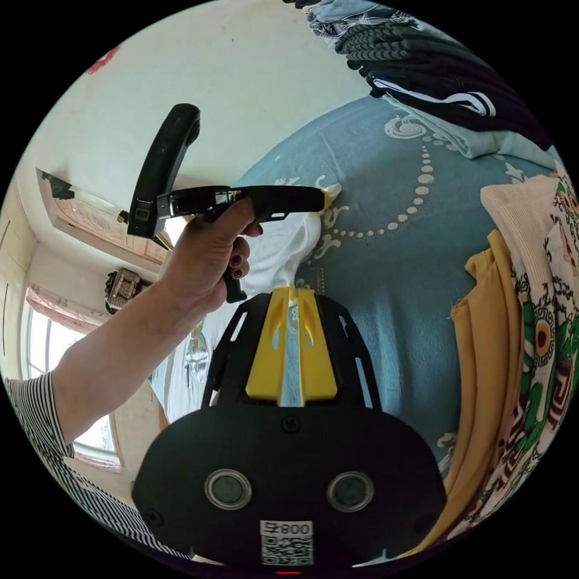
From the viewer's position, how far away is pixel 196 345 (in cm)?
42.3

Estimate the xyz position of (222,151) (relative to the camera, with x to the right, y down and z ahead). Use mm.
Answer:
(-311, -634, 548)

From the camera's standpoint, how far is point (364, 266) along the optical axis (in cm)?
18.1

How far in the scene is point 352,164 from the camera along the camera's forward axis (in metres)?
0.242

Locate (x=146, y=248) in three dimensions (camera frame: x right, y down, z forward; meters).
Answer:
(-1.627, -0.512, 1.414)

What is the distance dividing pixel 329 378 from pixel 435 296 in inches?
5.23

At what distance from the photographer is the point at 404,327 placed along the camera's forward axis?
0.439ft

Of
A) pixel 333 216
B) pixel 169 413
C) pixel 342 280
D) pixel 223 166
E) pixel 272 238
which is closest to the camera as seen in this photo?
pixel 342 280

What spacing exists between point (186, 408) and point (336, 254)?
0.559 m

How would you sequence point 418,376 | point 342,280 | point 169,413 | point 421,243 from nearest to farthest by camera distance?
point 418,376 → point 421,243 → point 342,280 → point 169,413

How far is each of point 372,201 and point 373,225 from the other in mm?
44

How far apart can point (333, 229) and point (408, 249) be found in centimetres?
11.2

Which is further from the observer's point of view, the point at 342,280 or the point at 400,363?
the point at 342,280

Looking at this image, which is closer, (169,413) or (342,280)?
(342,280)

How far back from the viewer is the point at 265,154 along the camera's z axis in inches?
22.94

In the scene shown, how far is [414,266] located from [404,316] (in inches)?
2.07

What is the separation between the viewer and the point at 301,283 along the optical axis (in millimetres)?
236

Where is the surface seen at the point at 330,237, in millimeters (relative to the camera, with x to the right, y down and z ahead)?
(54, -81, 229)

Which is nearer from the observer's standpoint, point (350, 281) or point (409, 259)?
point (409, 259)

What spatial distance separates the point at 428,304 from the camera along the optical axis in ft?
0.407

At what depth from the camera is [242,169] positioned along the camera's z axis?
64.9cm

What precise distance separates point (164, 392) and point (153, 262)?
2001 mm

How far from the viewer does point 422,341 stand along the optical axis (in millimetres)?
119
